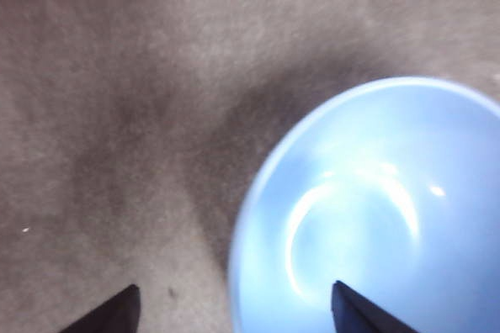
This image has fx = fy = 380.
(1) Is the gripper going to be short of the blue bowl near <375, 198> even after moving 10 centimetres in the direction it points?
Solution: Nope.
(2) Which way is the blue bowl near <375, 198>, left or right of the gripper jaws?
Solution: Right.
(3) Using the camera on the wrist, should the hand be nudged up or down to point right at the blue bowl near <375, 198>?
Solution: Up.
